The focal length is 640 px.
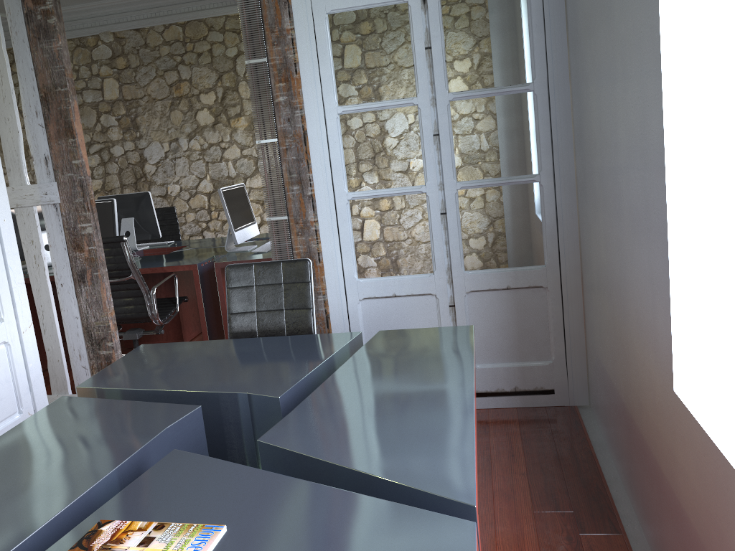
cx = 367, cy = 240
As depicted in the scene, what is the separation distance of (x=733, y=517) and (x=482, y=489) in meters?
1.33

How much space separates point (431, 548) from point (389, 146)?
2.22 metres

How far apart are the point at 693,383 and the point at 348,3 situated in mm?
2259

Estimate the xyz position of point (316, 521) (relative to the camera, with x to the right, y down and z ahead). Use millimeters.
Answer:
(-105, 586, 1321)

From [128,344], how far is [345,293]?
2.62m

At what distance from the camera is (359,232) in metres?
3.25

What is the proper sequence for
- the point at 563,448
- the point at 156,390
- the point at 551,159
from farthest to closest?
the point at 551,159 → the point at 563,448 → the point at 156,390

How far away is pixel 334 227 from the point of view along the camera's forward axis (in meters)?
3.26

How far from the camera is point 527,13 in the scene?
2953 millimetres

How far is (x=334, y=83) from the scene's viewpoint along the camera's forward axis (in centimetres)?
315

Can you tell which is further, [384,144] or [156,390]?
[384,144]

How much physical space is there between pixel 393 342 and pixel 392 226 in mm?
916

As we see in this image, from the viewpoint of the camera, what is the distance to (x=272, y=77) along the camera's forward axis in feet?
10.4

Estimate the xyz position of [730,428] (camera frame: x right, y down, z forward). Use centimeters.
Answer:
(84, 43, 146)

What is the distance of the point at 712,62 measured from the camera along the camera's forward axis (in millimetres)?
1546

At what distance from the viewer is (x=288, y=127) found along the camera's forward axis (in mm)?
3201

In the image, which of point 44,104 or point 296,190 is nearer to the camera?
point 296,190

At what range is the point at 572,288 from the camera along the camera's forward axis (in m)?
3.12

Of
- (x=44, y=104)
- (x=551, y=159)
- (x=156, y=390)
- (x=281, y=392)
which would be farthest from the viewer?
(x=44, y=104)

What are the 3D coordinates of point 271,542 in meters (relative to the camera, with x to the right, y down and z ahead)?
(-0.19, 0.60, 1.27)

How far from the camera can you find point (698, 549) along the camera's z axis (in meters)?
1.59

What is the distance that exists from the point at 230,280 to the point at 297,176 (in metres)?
0.63

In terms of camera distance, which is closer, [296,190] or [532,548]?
[532,548]
